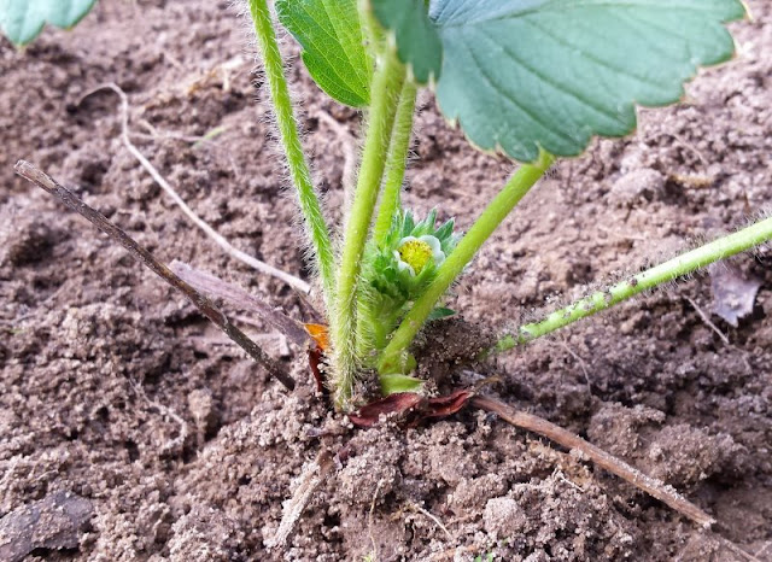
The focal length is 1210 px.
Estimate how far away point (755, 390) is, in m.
0.201
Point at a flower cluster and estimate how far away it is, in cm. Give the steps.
Position in the image: (398, 276)
Edges: (357, 353), (434, 210)
Size in the image = √((434 − 357)² + (353 − 210)²) = 162 px
True size ≈ 2.4 cm
Distance from the camera = focal length × true size / size in the image = 1210 × 2.4 / 162 = 17.9 cm
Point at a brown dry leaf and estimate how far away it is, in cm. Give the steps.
Position in the image: (411, 407)
Edges: (349, 416), (473, 394)
Size in the image = √((473 − 349)² + (416 − 394)²) = 126 px
True size ≈ 1.9 cm
Distance from the camera = focal length × true size / size in the image = 1210 × 1.9 / 126 = 18.2 cm
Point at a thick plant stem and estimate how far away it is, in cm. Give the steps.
Position in the image: (363, 220)
Edges: (337, 405), (390, 53)
Size in the image = √((390 − 337)² + (405 − 53)²) = 356 px
True size ≈ 4.8 cm
Distance from the camera = focal length × true size / size in the image = 1210 × 4.8 / 356 = 16.3 cm
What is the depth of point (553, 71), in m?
0.146
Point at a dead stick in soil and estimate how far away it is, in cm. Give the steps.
Position in the image: (153, 267)
Edges: (21, 161), (293, 380)
Size in the image = √((293 − 21)² + (380 − 161)²) = 349 px
True size ≈ 5.0 cm
Distance from the camera = focal length × true size / size in the image = 1210 × 5.0 / 349 = 17.3 cm
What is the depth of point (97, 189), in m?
0.239
